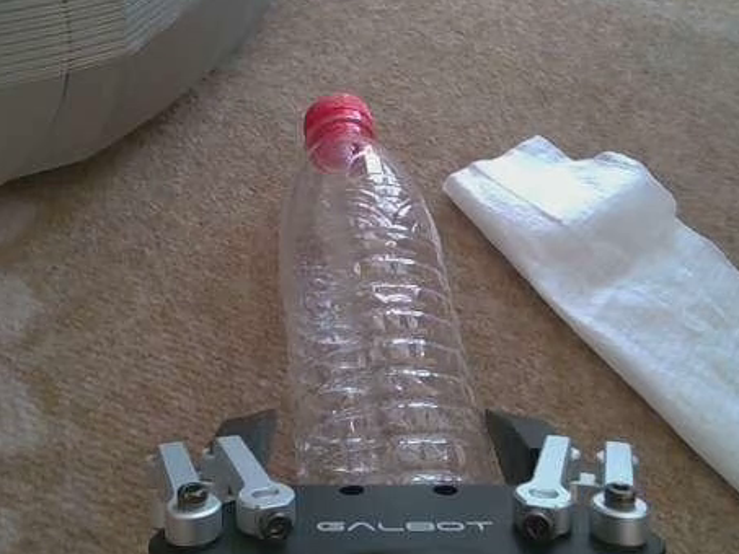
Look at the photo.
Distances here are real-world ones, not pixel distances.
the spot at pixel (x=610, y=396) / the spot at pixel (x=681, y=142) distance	190 millimeters
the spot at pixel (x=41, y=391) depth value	227 millimeters
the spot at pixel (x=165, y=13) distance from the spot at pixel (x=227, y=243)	98 millimeters
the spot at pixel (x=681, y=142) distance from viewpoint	374 millimeters
